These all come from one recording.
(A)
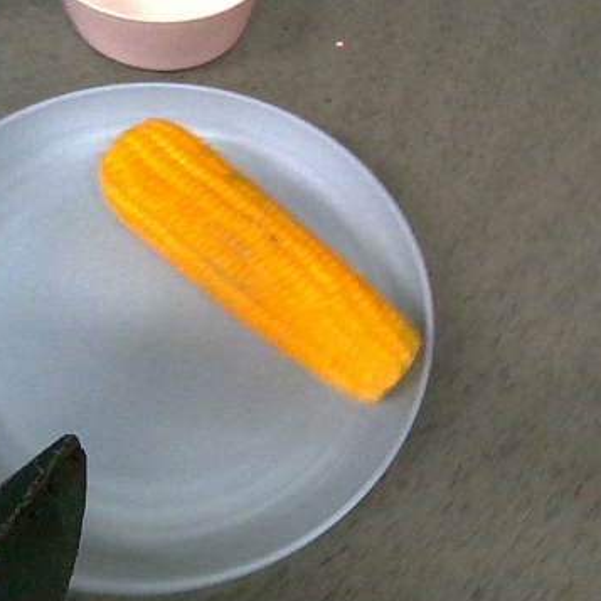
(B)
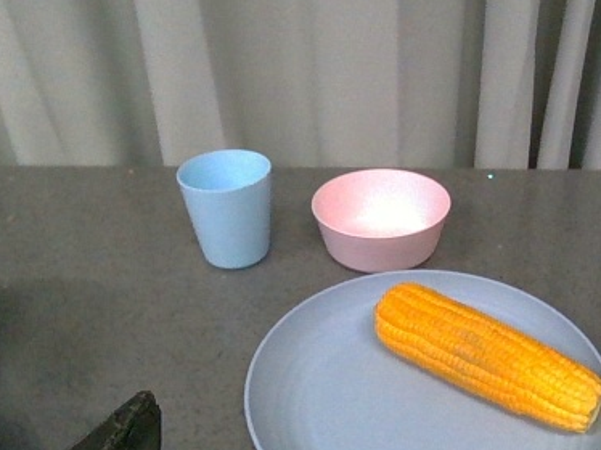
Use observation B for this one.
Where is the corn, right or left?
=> right
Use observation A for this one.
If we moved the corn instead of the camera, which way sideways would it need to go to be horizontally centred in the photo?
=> right
